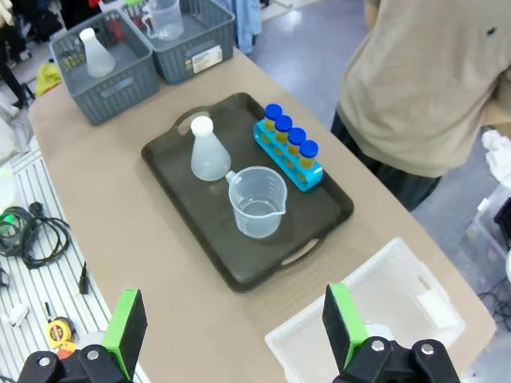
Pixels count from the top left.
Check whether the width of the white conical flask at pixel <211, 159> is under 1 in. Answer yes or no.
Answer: No.
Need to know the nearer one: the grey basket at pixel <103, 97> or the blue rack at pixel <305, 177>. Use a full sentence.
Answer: Of the grey basket at pixel <103, 97> and the blue rack at pixel <305, 177>, the camera is closer to the blue rack.
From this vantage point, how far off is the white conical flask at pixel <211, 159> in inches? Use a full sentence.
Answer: The image puts the white conical flask at pixel <211, 159> at a depth of 25.6 in.
